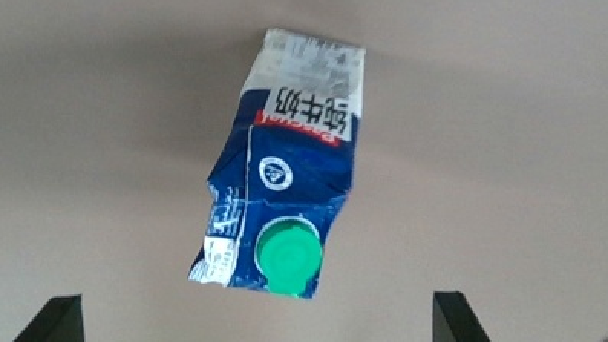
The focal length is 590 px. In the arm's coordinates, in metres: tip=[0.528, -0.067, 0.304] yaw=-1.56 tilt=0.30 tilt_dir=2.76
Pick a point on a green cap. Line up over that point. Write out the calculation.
Green cap: at (288, 246)
Going straight down, the gripper lands at: (325, 11)
Gap right in the image ≈ -0.004 m
Gap up in the image ≈ -0.057 m
Image right, in the arm's axes = (cos(yaw), sin(yaw)) = (cos(-1.56), sin(-1.56)) = (0.011, -1.000)
Image up, in the arm's axes = (-sin(yaw), cos(yaw)) = (1.000, 0.011)
Move = gap right × image right + gap up × image up = -0.004 × (0.011, -1.000) + (-0.057) × (1.000, 0.011) = (-0.057, 0.003) m
Target = tip + move = (0.528, -0.067) + (-0.057, 0.003) = (0.471, -0.064) m
Distance to move = √((-0.057)² + 0.003²) = 0.057 m
Lined up before moving (within 0.02 m)? 0.057 ≥ 0.02, so no
